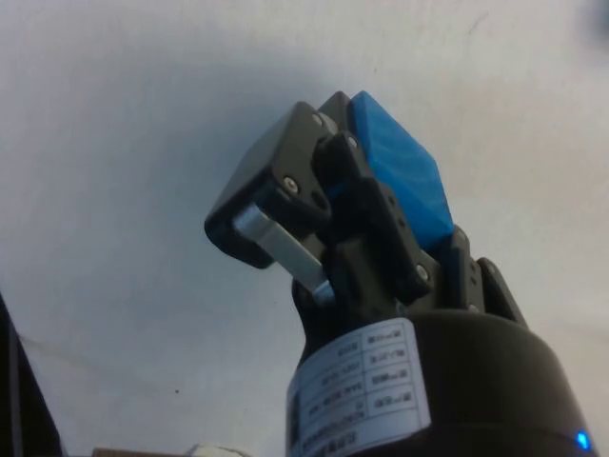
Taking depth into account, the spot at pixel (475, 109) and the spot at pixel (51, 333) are 365 millimetres apart.
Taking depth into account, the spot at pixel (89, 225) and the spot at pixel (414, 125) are 226 millimetres apart.
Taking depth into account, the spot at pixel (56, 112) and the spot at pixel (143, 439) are 354 millimetres apart.
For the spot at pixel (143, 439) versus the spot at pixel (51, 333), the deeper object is the spot at pixel (143, 439).
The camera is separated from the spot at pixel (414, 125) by 340 millimetres.
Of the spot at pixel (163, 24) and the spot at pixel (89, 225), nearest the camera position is the spot at pixel (163, 24).
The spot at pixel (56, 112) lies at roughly 343 millimetres from the camera.
